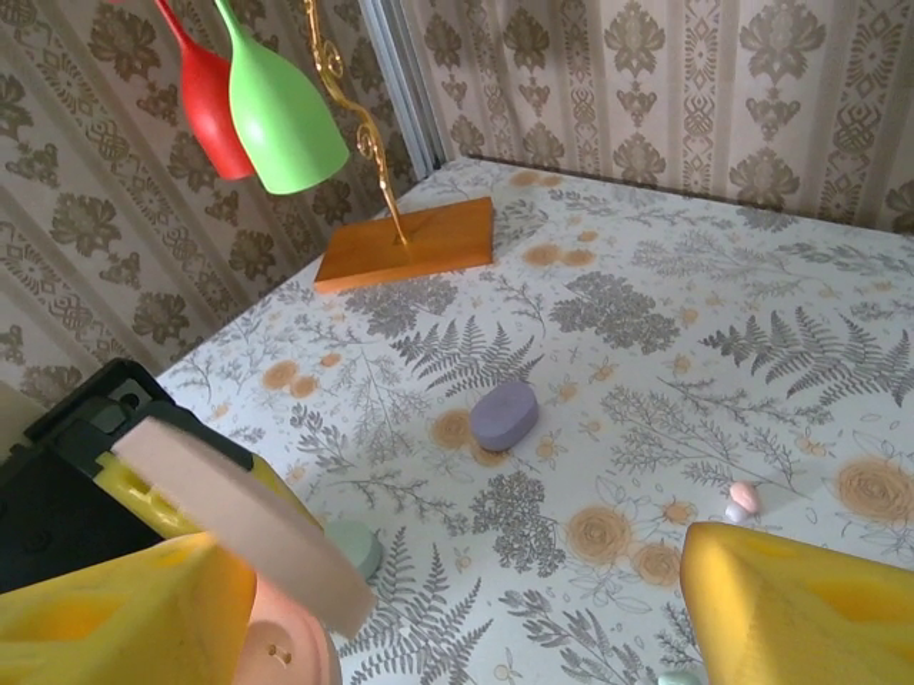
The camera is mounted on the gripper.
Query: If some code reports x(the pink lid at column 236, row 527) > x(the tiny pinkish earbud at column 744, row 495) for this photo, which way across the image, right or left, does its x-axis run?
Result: Left.
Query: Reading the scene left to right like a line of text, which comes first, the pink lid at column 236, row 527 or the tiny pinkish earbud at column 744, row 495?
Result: The pink lid.
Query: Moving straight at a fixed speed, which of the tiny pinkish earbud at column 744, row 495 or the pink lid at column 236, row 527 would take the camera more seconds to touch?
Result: The tiny pinkish earbud.
